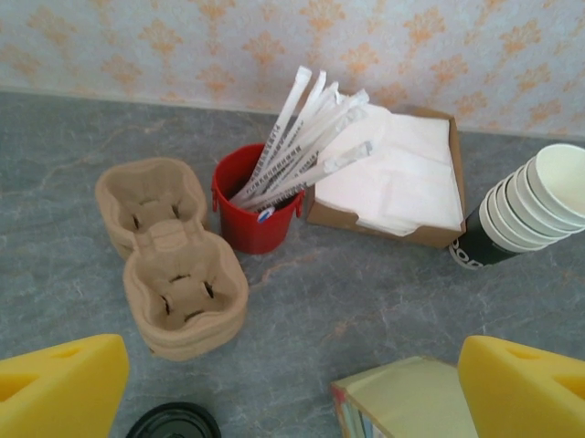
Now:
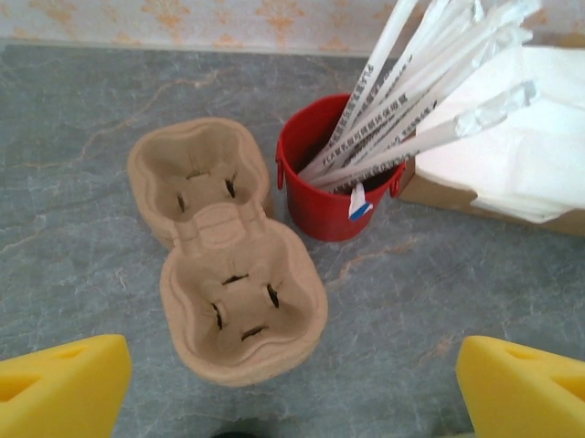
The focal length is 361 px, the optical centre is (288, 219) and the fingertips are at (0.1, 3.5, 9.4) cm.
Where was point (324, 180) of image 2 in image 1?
[247, 204]
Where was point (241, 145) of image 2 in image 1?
[185, 178]
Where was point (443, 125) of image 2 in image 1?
[318, 166]
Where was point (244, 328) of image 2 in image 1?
[186, 313]
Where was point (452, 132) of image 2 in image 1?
[322, 170]
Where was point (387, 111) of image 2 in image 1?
[288, 156]
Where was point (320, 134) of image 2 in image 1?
[245, 172]
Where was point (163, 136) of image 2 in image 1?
[123, 170]
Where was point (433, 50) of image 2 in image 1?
[315, 119]
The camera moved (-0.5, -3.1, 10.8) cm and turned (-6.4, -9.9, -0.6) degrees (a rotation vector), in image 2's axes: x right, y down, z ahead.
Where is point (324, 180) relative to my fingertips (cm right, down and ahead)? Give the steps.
Match in image 1: (247, 204)
Lens distortion: small
With the camera's turn undone = (247, 204) rotated by (6.4, 9.9, 0.6) degrees = (310, 163)
Parallax in y = 163 - 180 = -17 px
Pixels from centre = 163 - 219 = -56 px
Depth = (focal length * move down - pixels from centre * move ahead) / parallax = (361 * (-3.1) - (-56) * 10.8) / (-17) = (-1119.1 - (-604.8)) / (-17) = -514.3 / (-17) = 30.3 cm
Right of the camera = (x - centre x) * depth / focal length = (324 - 288) * 30.3 / 361 = 3.0 cm
Down from the camera = (y - centre y) * depth / focal length = (180 - 219) * 30.3 / 361 = -3.3 cm
From the fingertips = (right, down, depth) - fingertips = (3.0, -3.3, 30.3) - (0.1, 3.5, 9.4) = (2.9, -6.8, 20.9) cm
Is that point where the fingertips would close? no
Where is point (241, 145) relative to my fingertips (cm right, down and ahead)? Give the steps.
Match in image 1: (185, 178)
Lens distortion: small
With the camera's turn undone = (185, 178) rotated by (6.4, 9.9, 0.6) degrees = (249, 138)
Parallax in x = 249 - 241 = 8 px, too small to triangulate
Estimated depth ~ 30.7 cm
Right of the camera = (x - centre x) * depth / focal length = (241 - 288) * 30.7 / 361 = -4.0 cm
Down from the camera = (y - centre y) * depth / focal length = (145 - 219) * 30.7 / 361 = -6.3 cm
From the fingertips = (right, down, depth) - fingertips = (-4.0, -6.3, 30.7) - (0.1, 3.5, 9.4) = (-4.1, -9.8, 21.3) cm
Is that point where the fingertips would close? no
